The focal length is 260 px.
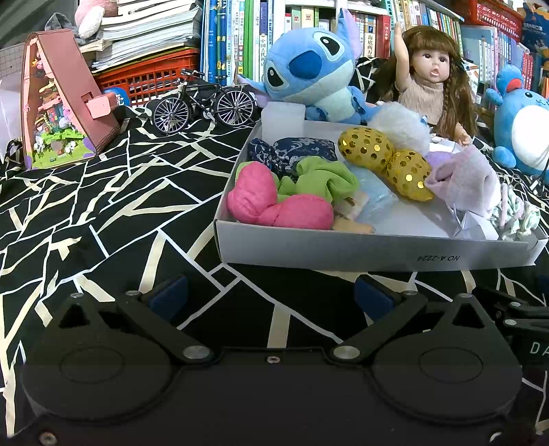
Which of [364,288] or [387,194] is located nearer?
[364,288]

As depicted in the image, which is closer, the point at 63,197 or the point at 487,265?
the point at 487,265

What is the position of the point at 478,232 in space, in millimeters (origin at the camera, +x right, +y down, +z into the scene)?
(165, 13, 156)

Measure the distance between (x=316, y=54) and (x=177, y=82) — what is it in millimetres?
244

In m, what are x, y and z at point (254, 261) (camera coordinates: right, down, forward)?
(-0.012, 0.029, 0.161)

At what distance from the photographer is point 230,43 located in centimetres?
36.9

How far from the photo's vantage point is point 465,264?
14.9cm

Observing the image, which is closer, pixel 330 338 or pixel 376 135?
pixel 330 338

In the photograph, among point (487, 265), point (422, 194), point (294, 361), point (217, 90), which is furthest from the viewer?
point (217, 90)

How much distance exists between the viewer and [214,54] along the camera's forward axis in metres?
0.379

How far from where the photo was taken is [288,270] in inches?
6.35

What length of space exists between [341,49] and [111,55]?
0.402 m

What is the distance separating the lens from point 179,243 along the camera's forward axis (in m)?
0.179

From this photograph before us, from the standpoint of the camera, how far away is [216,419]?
0.037m

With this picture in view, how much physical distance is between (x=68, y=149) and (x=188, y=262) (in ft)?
1.124

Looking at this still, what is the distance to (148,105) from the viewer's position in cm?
38.3

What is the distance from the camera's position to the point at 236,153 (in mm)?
310

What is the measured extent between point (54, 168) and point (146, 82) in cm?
22.3

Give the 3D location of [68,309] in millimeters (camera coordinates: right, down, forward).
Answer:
(-73, 33, 65)

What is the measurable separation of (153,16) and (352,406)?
510 millimetres

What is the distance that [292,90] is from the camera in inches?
13.17

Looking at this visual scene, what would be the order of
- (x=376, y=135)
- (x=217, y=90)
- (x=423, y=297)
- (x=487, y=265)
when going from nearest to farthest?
1. (x=423, y=297)
2. (x=487, y=265)
3. (x=376, y=135)
4. (x=217, y=90)

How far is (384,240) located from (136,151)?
34.0 cm
